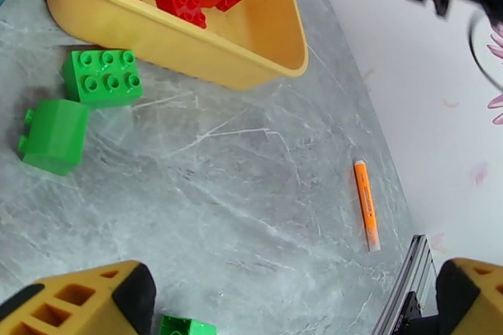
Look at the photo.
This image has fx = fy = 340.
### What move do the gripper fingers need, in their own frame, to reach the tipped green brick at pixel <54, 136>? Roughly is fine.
left 12 centimetres, up 2 centimetres and forward 5 centimetres

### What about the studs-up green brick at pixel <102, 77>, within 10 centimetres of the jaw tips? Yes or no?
no

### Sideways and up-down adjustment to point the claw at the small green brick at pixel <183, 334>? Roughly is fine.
left 7 centimetres and down 9 centimetres

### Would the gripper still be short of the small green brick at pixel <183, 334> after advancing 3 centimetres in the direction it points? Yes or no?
no

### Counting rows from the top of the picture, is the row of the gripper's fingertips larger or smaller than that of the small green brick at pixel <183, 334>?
smaller

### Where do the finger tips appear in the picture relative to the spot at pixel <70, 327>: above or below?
above

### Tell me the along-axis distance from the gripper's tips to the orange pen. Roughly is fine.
28 centimetres

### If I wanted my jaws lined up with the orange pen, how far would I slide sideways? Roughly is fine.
right 10 centimetres

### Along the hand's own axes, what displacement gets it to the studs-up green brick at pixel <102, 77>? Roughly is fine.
left 12 centimetres, up 3 centimetres and forward 11 centimetres

